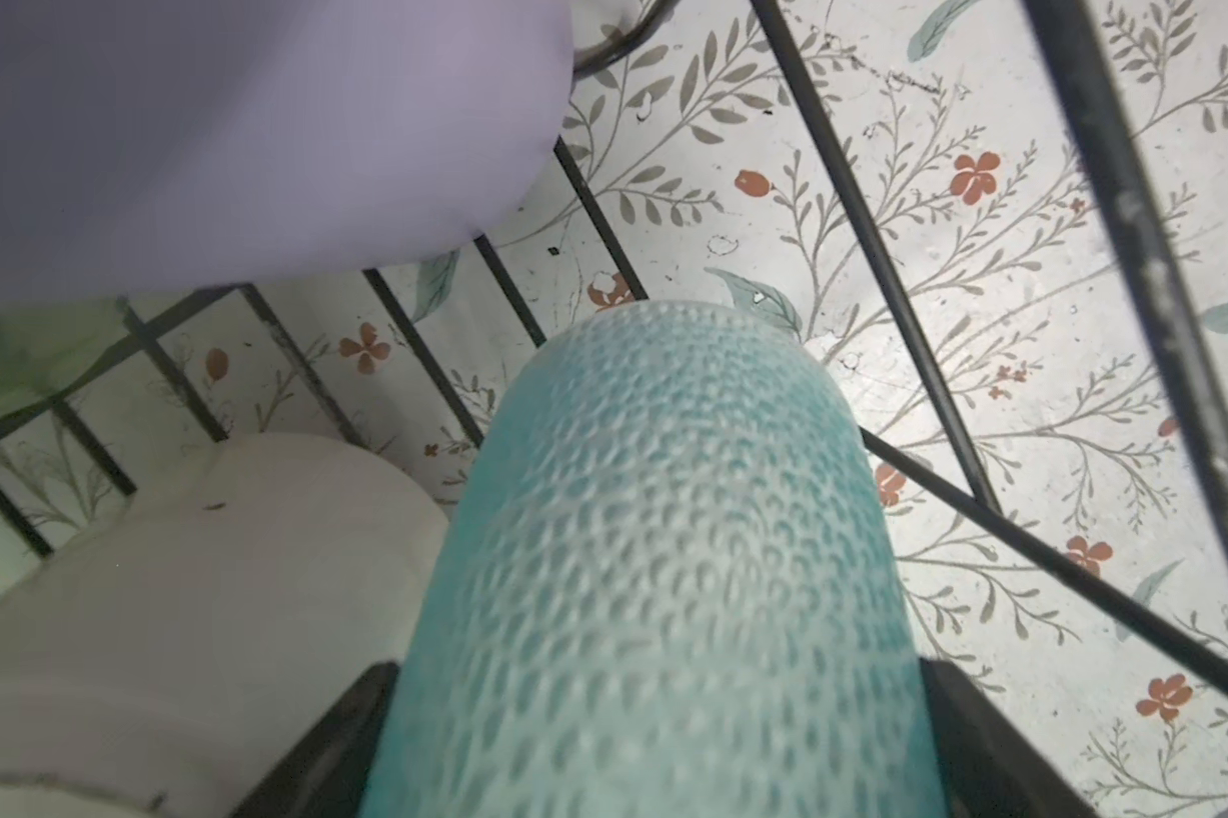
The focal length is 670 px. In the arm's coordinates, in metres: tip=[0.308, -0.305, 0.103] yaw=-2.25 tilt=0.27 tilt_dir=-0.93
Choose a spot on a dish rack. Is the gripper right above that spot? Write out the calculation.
Dish rack: pixel (1116, 170)
Going straight down, the gripper lands at: (637, 431)
Gap right in the picture ≈ 0.044 m
Gap up in the picture ≈ 0.069 m
Picture right, in the arm's axes = (cos(yaw), sin(yaw)) = (cos(-2.25), sin(-2.25)) = (-0.628, -0.778)
Picture up, in the arm's axes = (-sin(yaw), cos(yaw)) = (0.778, -0.628)
Move = gap right × picture right + gap up × picture up = 0.044 × (-0.628, -0.778) + 0.069 × (0.778, -0.628) = (0.026, -0.078) m
Target = tip + move = (0.308, -0.305) + (0.026, -0.078) = (0.334, -0.383) m
Distance to move = √(0.026² + (-0.078)²) = 0.082 m
Lined up (within 0.02 m)? 0.082 ≥ 0.02, so no
